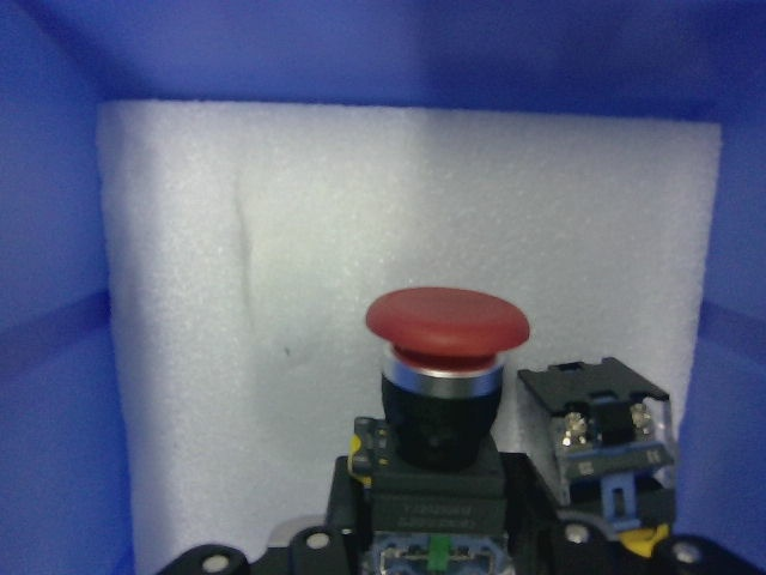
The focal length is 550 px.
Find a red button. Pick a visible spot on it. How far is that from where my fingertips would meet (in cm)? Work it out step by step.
Where the fingertips would meet: pixel (429, 488), depth ≈ 16.0 cm
Red button: pixel (439, 328), depth ≈ 12.9 cm
Ahead = object depth − fingertip depth = 12.9 − 16.0 = -3.1 cm
Right of the fingertips ≈ 0.0 cm
Down from the fingertips ≈ -4.8 cm
Distance = √(ahead² + right² + down²) = √((-3.1)² + 0.0² + (-4.8)²) = 5.7 cm
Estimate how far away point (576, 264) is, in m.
0.164
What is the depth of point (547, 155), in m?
0.157
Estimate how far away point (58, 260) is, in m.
0.136
